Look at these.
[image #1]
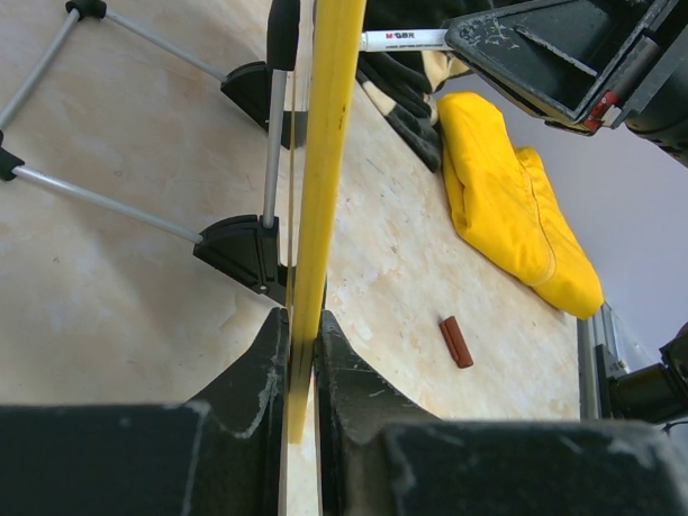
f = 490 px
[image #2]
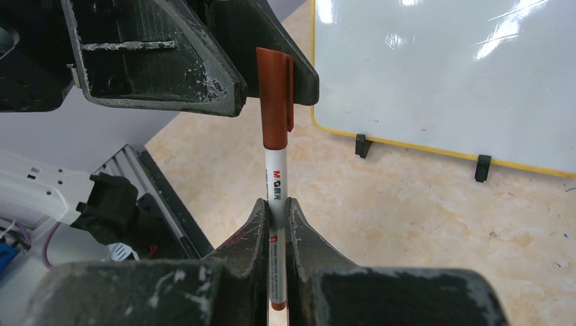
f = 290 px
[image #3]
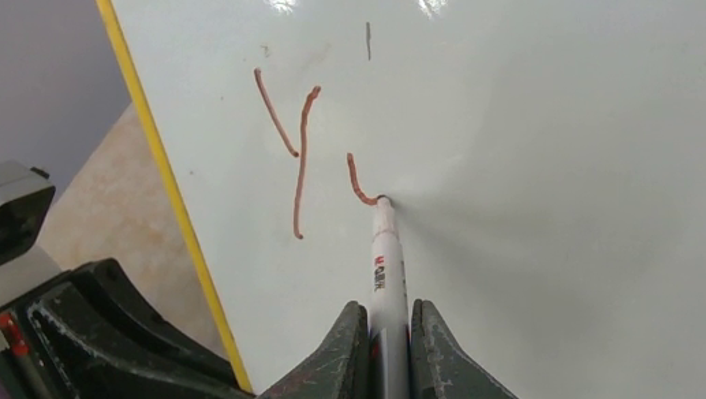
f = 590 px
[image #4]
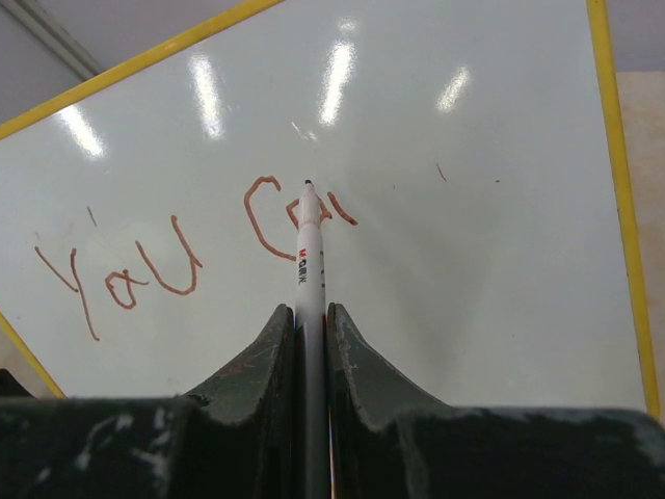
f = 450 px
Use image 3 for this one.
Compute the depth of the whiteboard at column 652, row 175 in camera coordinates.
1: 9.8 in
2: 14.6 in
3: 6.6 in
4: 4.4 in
3: 6.6 in
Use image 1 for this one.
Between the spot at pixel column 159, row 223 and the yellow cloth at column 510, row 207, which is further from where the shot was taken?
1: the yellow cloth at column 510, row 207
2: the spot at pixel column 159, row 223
1: the yellow cloth at column 510, row 207
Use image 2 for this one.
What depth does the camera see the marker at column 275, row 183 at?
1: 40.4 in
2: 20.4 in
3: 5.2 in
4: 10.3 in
3: 5.2 in
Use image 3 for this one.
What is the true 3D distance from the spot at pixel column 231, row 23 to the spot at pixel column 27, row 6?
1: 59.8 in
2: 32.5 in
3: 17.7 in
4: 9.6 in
3: 17.7 in
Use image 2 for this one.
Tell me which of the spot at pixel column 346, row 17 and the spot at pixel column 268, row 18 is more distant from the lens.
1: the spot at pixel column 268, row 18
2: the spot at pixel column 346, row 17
2: the spot at pixel column 346, row 17
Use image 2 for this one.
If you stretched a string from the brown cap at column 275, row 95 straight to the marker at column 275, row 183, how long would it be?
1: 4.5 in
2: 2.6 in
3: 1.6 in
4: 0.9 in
3: 1.6 in
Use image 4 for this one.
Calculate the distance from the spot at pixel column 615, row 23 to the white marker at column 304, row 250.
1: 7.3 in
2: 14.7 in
2: 14.7 in
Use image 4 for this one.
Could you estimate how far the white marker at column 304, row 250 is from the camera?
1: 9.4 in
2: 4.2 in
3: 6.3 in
3: 6.3 in
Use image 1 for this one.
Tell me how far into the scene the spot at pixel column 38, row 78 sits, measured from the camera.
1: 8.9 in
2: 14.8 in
1: 8.9 in
